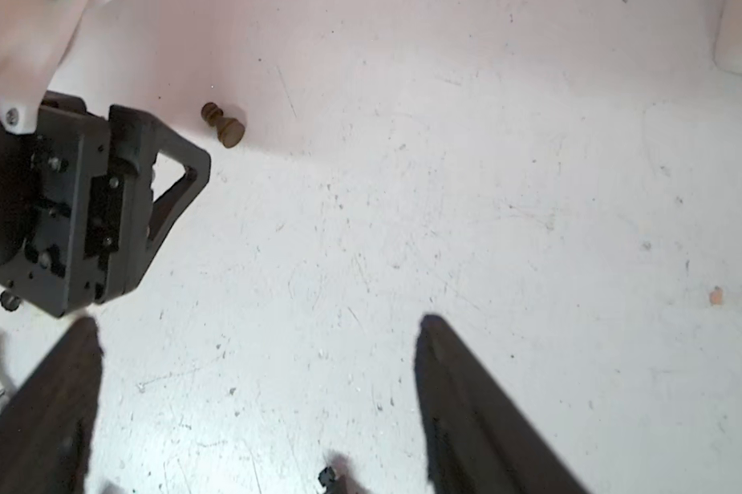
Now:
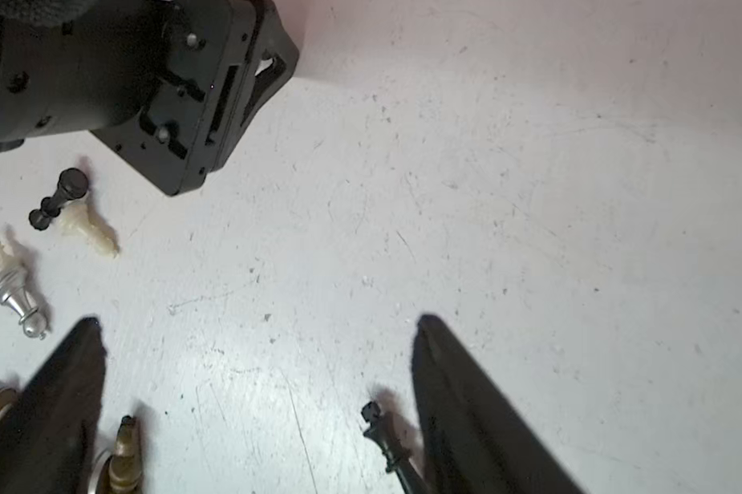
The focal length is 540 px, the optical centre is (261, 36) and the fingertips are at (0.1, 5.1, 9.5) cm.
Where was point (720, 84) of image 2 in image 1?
[600, 182]
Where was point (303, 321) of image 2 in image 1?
[265, 394]
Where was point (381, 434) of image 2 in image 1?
out of view
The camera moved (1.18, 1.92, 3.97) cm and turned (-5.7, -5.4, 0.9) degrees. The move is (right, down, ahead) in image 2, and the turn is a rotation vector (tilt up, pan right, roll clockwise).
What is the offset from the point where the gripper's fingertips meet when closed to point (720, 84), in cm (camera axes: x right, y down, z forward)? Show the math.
Same point in image 1: (600, 182)
Lens distortion: small
Corrected for the turn = (600, 182) rotated by (5.7, 5.4, -0.9) degrees = (669, 127)
Disparity in x = 669 - 720 = -51 px
Pixels from centre = 669 - 261 = 408 px
Depth = (focal length * move right - pixels from centre * move ahead) / disparity = (540 * 1.18 - 408 * 3.97) / (-51) = (637.2 - 1619.76) / (-51) = -982.56 / (-51) = 19.3 cm
Right of the camera = (x - centre x) * depth / focal length = (720 - 261) * 19.3 / 540 = 16.4 cm
Down from the camera = (y - centre y) * depth / focal length = (84 - 36) * 19.3 / 540 = 1.7 cm
From the fingertips = (right, down, depth) - fingertips = (16.4, 1.7, 19.3) - (0.1, 5.1, 9.5) = (16.3, -3.4, 9.8) cm
Between the fingers? no
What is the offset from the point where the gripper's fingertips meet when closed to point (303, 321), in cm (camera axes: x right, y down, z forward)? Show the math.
Same point in image 1: (265, 394)
Lens distortion: small
Corrected for the turn = (265, 394) rotated by (5.7, 5.4, -0.9) degrees = (319, 322)
Disparity in x = 319 - 303 = 16 px
Pixels from centre = 319 - 261 = 58 px
Depth = (focal length * move right - pixels from centre * move ahead) / disparity = (540 * 1.18 - 58 * 3.97) / 16 = (637.2 - 230.26) / 16 = 406.94 / 16 = 25.4 cm
Right of the camera ≈ 2.0 cm
Down from the camera ≈ 12.6 cm
From the fingertips = (right, down, depth) - fingertips = (2.0, 12.6, 25.4) - (0.1, 5.1, 9.5) = (1.9, 7.5, 15.9) cm
Between the fingers? no
